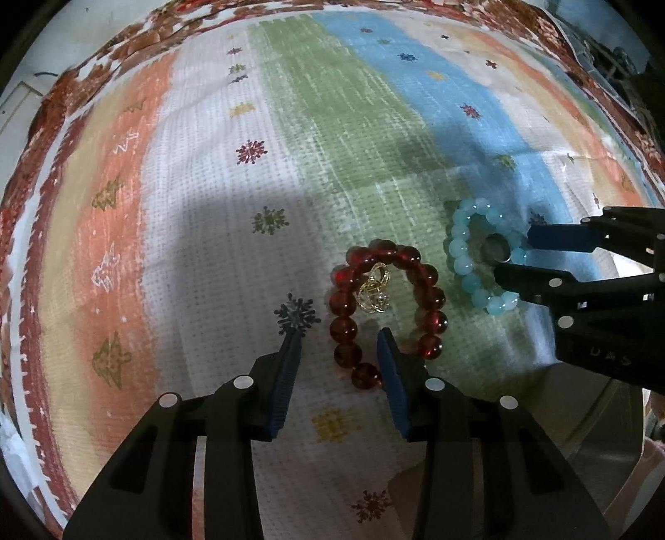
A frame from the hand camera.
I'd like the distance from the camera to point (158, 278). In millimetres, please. 128 millimetres.
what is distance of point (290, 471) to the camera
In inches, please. 3.9 inches.
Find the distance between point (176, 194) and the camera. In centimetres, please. 14.6 centimetres.
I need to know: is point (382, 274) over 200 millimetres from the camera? No.
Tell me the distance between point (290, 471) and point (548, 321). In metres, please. 0.182 metres.
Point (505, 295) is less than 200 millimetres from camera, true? Yes.
